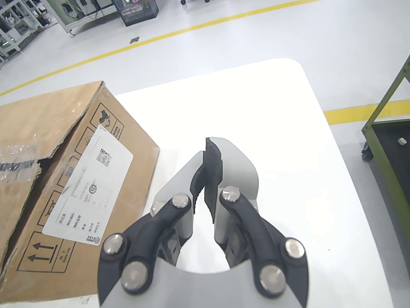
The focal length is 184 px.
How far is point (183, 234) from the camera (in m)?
0.09
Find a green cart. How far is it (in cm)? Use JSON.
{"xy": [394, 202], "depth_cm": 60.2}
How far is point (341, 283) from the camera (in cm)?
19.0
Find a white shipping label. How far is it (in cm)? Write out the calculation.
Location: (88, 194)
Edges: (69, 240), (118, 140)
Size in the image = sqrt((118 - 69)^2 + (240 - 140)^2) = 111 px
Real size: about 13.1 cm
Distance from the camera = focal length * real size / size in the image = 184 * 13.1 / 111 = 21.7 cm
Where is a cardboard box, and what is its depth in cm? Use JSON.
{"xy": [17, 156], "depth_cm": 19.4}
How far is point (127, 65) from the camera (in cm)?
185.9
